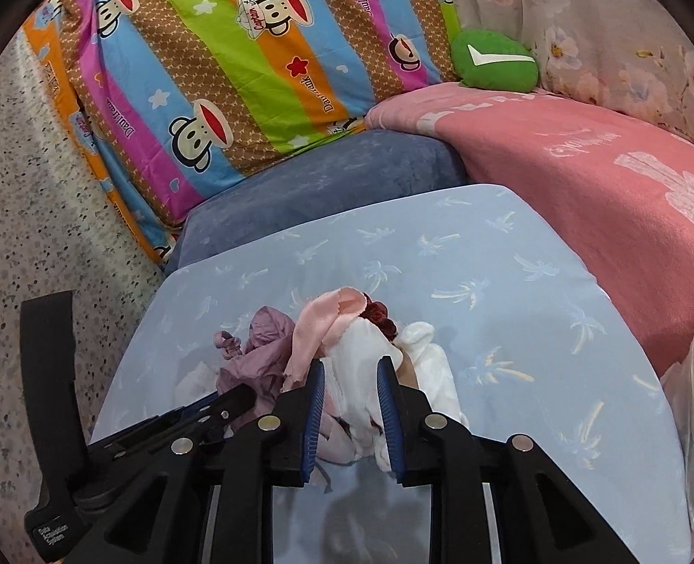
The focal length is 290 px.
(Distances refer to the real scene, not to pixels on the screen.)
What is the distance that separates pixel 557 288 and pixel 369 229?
24.5cm

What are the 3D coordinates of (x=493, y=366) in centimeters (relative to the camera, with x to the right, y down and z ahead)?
(11.2, 6.3, 19.2)

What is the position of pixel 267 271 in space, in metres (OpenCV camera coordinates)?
(-0.111, -0.015, 0.389)

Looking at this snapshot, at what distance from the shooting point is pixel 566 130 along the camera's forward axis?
392 millimetres

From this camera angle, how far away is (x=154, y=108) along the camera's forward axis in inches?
22.41

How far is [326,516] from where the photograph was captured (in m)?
0.146

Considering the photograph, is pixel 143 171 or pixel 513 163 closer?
pixel 513 163

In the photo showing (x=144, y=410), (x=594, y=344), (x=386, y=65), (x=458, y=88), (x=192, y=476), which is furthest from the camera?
(x=458, y=88)

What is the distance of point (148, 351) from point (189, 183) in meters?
0.595

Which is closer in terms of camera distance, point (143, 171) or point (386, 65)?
point (143, 171)

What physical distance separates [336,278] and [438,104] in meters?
0.712

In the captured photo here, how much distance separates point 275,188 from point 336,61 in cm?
48.2

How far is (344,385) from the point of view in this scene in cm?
15.6

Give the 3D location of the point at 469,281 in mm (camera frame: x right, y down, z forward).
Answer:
(119, -2, 263)

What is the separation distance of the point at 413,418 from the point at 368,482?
0.120 meters

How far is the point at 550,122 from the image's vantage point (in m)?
0.443

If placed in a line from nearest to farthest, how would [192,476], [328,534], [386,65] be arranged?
[192,476]
[328,534]
[386,65]

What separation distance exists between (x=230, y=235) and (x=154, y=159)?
43.0 centimetres

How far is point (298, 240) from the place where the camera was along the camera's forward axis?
422 millimetres

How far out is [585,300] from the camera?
0.648 ft

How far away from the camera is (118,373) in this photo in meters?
0.347

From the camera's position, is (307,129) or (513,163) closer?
(513,163)

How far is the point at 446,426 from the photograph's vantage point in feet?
0.241
